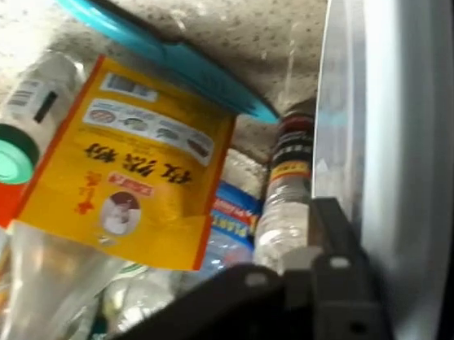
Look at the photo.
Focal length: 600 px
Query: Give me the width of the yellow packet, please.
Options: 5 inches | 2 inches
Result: 5 inches
